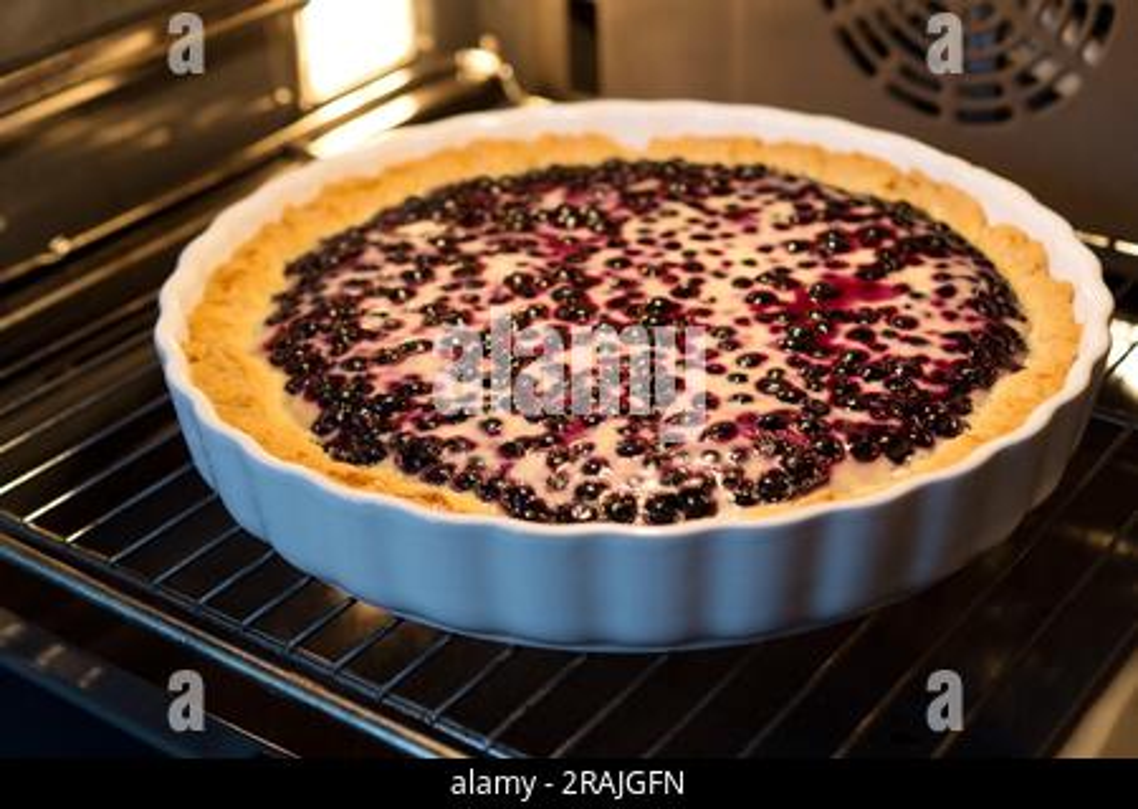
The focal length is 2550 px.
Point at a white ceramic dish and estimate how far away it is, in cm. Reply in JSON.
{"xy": [643, 557], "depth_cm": 67.6}
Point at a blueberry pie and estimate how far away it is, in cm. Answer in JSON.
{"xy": [656, 302], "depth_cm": 79.4}
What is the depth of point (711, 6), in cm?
89.5
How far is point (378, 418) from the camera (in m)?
0.750
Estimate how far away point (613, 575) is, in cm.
68.1
